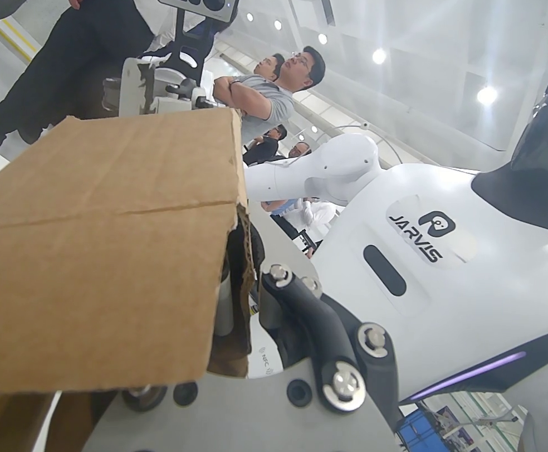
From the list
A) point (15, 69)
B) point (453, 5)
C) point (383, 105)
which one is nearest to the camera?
point (15, 69)

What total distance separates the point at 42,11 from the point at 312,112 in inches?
200.98

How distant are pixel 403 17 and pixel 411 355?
514.3cm

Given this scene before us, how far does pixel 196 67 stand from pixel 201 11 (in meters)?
0.072

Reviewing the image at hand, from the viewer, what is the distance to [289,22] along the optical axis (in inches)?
204.65

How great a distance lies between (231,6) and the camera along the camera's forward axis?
0.175 metres

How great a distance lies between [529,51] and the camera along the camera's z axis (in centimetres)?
305.8

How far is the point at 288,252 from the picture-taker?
10.2cm

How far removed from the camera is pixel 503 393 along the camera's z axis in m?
0.310

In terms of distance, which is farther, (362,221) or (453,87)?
(453,87)

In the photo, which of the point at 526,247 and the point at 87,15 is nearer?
the point at 526,247

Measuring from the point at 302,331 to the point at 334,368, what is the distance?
0.053ft

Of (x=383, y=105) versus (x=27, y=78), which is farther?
(x=383, y=105)

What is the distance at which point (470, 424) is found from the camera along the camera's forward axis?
495.1 cm

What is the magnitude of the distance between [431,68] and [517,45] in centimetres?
113.5

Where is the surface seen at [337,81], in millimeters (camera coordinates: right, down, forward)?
(1348, -3017, 5466)

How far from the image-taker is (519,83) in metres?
3.363

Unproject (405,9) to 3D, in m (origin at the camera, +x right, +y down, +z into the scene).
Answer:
(1.964, -3.183, 3.737)

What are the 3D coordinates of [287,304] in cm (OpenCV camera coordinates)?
(0.4, 2.4, 8.5)

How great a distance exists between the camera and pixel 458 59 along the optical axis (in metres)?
3.720

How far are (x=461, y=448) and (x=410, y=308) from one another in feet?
21.186

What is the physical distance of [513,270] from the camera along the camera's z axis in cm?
27.7

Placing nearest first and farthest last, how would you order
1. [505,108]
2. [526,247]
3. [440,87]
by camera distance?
[526,247] → [505,108] → [440,87]
